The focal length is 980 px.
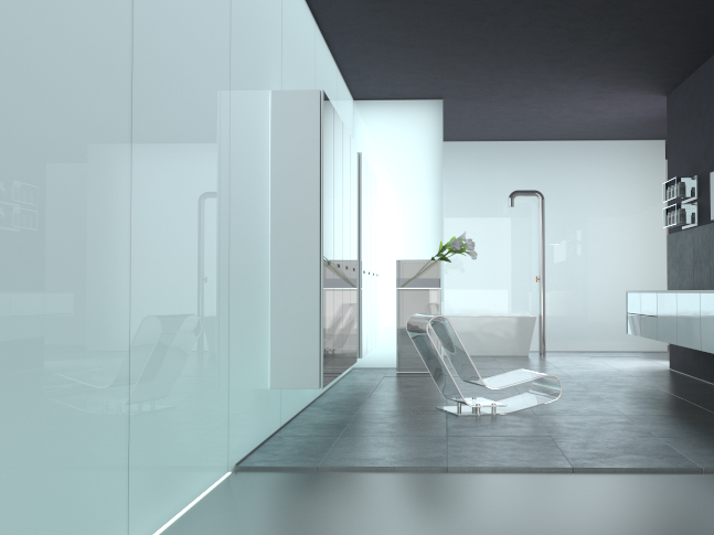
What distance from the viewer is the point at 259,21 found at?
6.91 meters

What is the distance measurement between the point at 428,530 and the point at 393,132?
975cm

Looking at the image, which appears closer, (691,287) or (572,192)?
(691,287)

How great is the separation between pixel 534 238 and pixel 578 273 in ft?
3.25

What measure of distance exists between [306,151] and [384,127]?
260 inches

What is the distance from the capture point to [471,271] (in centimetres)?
1740

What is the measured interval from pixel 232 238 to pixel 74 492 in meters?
2.71

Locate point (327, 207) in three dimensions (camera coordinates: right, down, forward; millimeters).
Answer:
(-225, -455, 7483)

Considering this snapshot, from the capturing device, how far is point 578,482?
5.54 metres

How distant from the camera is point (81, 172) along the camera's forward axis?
3.56 m

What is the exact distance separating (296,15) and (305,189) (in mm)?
2083

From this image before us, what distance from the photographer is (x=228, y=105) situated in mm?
5933

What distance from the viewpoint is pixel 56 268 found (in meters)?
3.34

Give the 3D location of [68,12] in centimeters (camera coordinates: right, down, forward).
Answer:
(-100, -88, 344)

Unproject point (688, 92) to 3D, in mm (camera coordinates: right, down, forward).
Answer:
(4201, -2228, 12191)

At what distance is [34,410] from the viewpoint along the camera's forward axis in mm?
3166

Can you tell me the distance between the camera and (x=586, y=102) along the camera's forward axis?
13.8 metres

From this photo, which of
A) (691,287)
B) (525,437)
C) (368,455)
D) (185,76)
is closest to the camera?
(185,76)

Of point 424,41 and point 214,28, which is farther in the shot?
point 424,41

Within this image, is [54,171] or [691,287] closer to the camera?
[54,171]

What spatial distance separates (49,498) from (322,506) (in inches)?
77.3

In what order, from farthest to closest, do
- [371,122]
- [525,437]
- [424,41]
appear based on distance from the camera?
[371,122], [424,41], [525,437]

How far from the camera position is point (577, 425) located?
7.77 meters
